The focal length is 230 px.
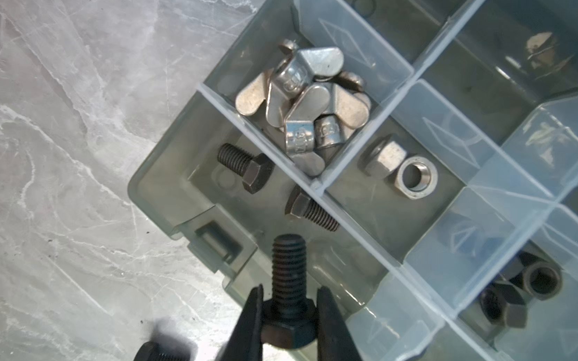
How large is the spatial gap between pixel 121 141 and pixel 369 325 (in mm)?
202

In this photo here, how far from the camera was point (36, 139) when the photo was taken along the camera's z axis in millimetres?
180

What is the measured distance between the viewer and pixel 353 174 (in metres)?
0.15

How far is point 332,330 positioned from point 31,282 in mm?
246

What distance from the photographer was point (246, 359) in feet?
0.21

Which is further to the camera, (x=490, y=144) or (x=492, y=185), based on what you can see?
(x=492, y=185)

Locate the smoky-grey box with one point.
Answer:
(167, 213)

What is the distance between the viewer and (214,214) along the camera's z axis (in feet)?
0.51

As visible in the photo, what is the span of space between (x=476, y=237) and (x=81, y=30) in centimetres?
28.4

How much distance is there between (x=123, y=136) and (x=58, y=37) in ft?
0.29

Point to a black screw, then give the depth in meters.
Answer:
(289,275), 0.089 meters

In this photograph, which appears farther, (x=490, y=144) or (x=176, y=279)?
(x=176, y=279)

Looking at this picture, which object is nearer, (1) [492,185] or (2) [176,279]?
(1) [492,185]

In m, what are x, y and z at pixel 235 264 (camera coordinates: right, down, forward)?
(-0.029, 0.043, 0.132)

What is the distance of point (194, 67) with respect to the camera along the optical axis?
0.16 metres

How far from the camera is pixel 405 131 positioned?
147mm

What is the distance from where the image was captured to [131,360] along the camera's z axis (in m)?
0.18

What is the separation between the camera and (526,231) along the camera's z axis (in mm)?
95

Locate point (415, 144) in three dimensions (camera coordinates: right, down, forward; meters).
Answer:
(0.080, -0.022, 0.147)
